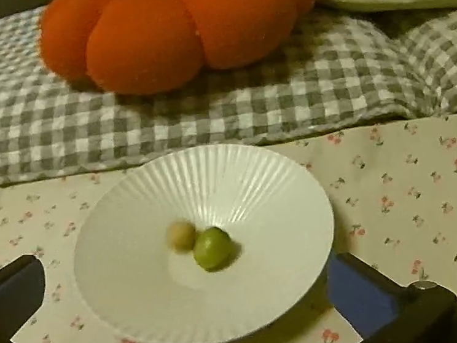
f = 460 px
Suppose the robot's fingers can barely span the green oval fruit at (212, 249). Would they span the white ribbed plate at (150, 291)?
no
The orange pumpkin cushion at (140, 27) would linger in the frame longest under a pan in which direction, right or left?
left
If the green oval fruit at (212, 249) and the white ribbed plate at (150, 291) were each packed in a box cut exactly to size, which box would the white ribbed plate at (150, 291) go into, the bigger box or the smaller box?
the bigger box
